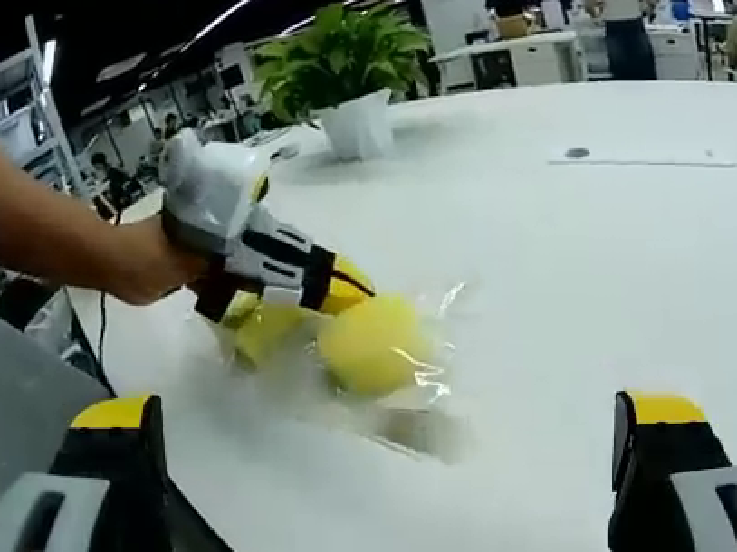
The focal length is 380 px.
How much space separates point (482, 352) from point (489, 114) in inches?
29.78

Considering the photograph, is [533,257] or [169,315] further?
[169,315]

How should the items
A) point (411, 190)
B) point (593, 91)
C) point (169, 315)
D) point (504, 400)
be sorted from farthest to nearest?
point (593, 91)
point (411, 190)
point (169, 315)
point (504, 400)

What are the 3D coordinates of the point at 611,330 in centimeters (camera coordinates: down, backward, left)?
(4.4, -23.5, -17.4)

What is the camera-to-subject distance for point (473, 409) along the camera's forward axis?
230mm

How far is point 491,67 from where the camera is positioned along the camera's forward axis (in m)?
3.17

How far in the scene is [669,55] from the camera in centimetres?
181.2

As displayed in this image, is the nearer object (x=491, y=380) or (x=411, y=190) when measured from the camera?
(x=491, y=380)

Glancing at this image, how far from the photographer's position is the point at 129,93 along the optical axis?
4.75 metres

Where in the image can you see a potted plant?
(343, 69)

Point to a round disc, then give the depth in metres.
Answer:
(578,152), 0.503 metres

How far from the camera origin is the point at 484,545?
0.15 m

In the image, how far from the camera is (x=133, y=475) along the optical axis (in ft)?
0.22

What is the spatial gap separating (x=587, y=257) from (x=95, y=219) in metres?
0.43

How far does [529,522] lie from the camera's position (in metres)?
0.15

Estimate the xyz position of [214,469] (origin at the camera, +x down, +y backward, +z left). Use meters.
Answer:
(0.147, -0.243, 0.115)

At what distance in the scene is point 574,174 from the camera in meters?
0.45

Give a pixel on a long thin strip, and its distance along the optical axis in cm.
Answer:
[641, 160], 41.9 cm

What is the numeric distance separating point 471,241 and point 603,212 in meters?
0.15

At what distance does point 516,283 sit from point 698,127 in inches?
20.91
